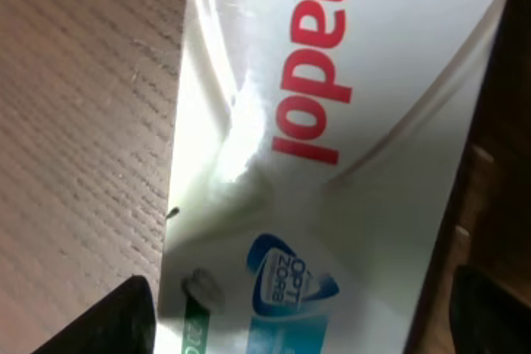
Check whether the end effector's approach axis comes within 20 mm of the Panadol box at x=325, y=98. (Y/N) N
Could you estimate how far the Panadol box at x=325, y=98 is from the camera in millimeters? 78 mm
